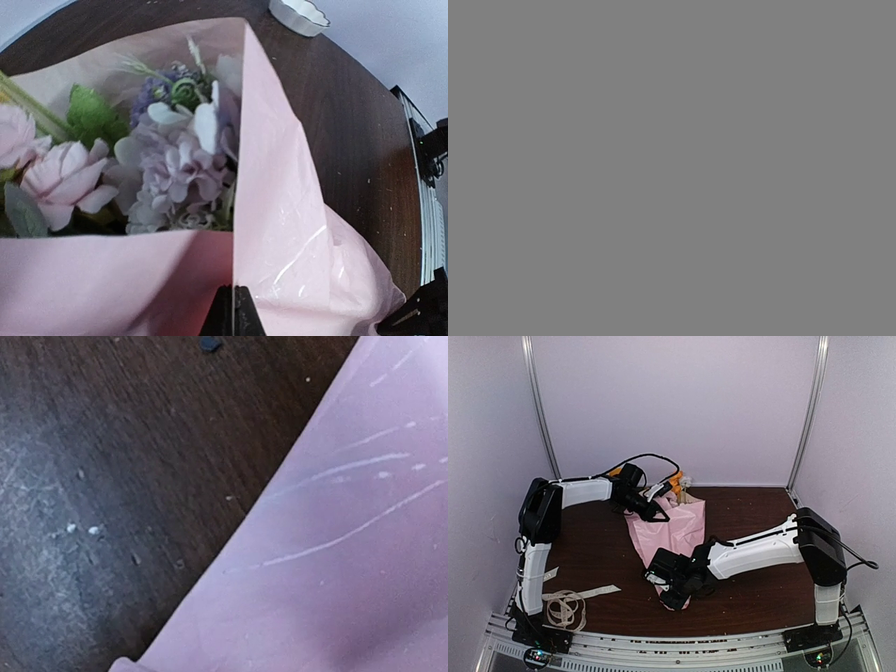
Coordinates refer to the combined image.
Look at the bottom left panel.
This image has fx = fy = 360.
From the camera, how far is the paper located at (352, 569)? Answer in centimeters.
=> 8.9 centimeters
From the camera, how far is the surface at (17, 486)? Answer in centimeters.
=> 8.3 centimeters
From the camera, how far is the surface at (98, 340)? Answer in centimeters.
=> 8.5 centimeters
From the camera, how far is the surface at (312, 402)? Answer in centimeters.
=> 9.2 centimeters
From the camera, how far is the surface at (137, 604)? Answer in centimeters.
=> 8.8 centimeters
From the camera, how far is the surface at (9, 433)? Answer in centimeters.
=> 8.2 centimeters
